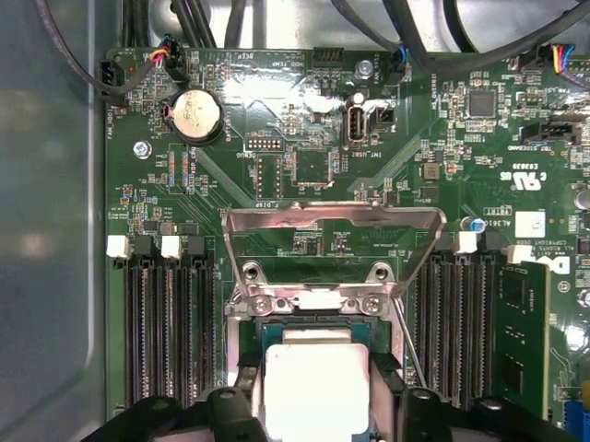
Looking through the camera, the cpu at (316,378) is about 6 inches away.
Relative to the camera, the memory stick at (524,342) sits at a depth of 5 inches.
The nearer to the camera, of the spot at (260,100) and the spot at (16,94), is the spot at (16,94).
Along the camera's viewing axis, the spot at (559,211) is 6 inches out.
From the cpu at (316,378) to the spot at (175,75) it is 5 inches.
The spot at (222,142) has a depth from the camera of 6 inches.
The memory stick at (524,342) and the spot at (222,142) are 6 inches apart.
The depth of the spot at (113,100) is 6 inches.
